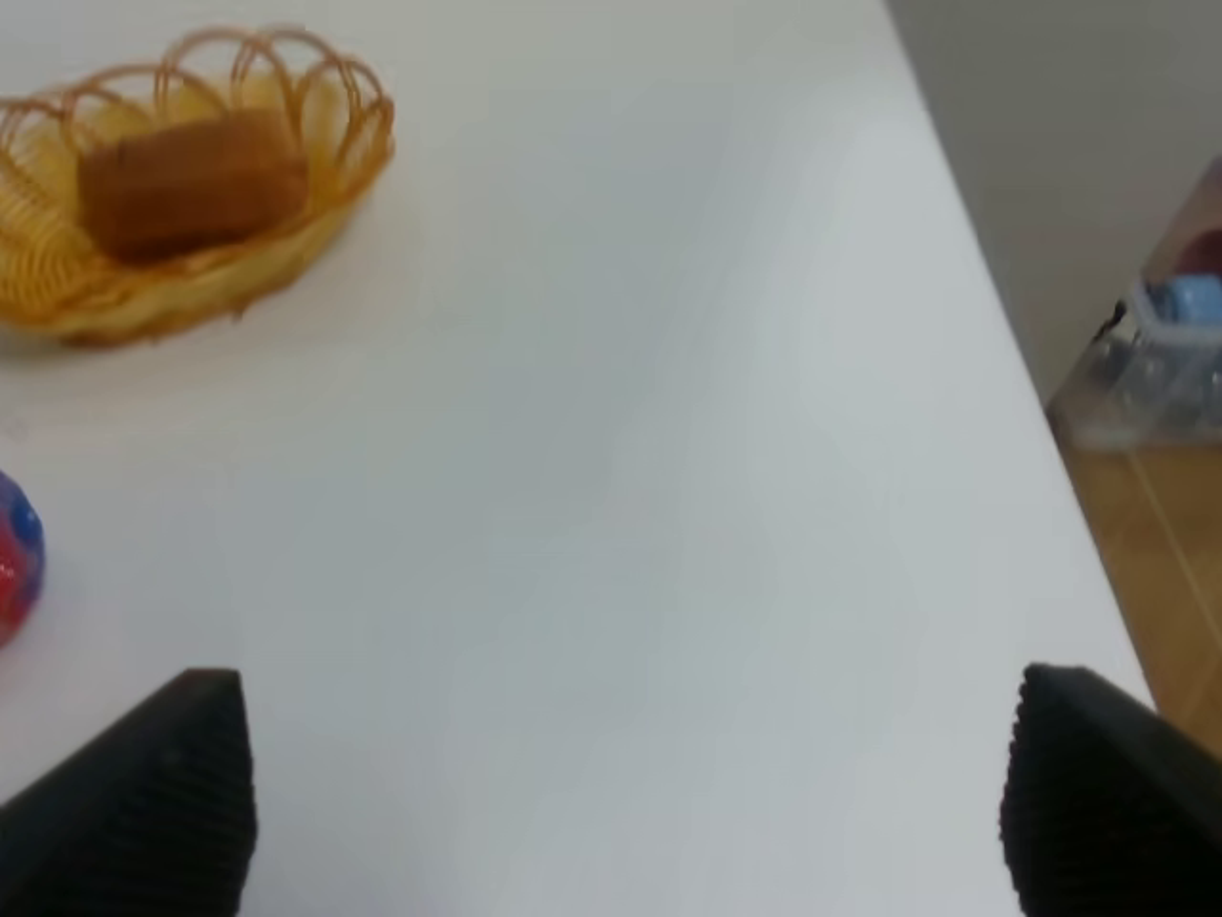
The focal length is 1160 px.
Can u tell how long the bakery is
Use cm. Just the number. 8
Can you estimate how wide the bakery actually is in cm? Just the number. 4
